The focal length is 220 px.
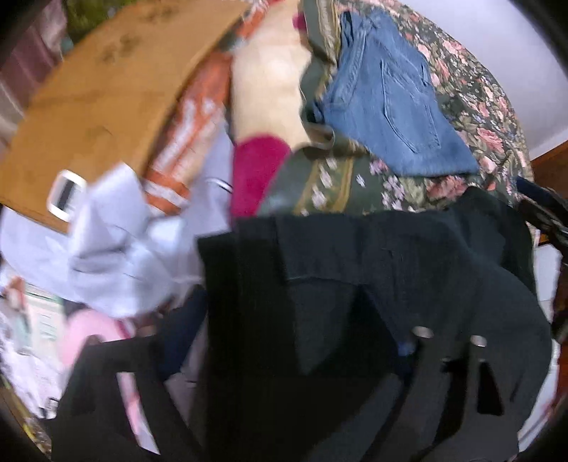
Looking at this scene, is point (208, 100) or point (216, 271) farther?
point (208, 100)

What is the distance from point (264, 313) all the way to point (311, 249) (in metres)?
0.038

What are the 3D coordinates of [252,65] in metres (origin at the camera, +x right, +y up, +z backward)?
(-0.035, 0.175, -0.183)

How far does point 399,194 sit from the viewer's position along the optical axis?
0.207 meters

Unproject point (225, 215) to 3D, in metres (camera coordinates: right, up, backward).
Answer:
(-0.044, 0.010, -0.157)

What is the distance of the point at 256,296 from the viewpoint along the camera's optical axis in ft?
0.316

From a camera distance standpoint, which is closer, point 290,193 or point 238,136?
point 290,193

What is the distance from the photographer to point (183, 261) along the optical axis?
0.175 meters

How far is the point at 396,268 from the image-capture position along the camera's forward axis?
109mm

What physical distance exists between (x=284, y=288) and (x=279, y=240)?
0.95 inches

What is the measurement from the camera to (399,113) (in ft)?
0.773

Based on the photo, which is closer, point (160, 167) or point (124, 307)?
point (124, 307)

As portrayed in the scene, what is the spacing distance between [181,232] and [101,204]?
87 mm

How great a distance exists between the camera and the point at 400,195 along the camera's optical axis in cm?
20.8

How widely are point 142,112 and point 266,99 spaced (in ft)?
0.433

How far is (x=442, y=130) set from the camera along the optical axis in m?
0.252

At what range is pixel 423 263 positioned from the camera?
0.111m

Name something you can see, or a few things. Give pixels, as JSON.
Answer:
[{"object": "flowered bed cover", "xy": [479, 78]}, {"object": "white phone", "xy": [65, 193]}]
